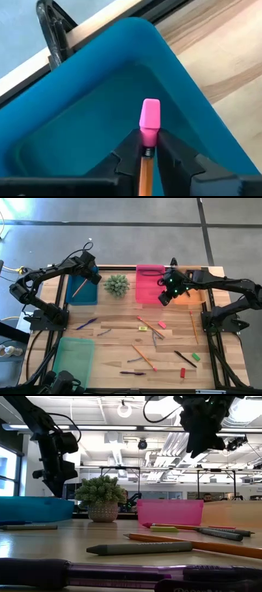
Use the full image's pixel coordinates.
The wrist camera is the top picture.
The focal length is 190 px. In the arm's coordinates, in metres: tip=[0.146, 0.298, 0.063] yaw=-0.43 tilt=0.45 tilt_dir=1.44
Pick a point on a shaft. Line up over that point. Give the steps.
Shaft: at (145, 173)
Going straight down, the gripper lands at: (151, 138)
Error right in the picture ≈ -0.004 m
Error up in the picture ≈ -0.018 m
Picture right, in the arm's axes = (cos(yaw), sin(yaw)) = (cos(-0.43), sin(-0.43)) = (0.909, -0.417)
Picture up, in the arm's axes = (-sin(yaw), cos(yaw)) = (0.417, 0.909)
Move = error right × picture right + error up × picture up = -0.004 × (0.909, -0.417) + (-0.018) × (0.417, 0.909) = (-0.011, -0.015) m
New position = tip + move = (0.146, 0.298) + (-0.011, -0.015) = (0.135, 0.283) m
Length of the move = √((-0.011)² + (-0.015)²) = 0.019 m
Already lined up (within 0.02 m)? 0.019 < 0.02, so yes
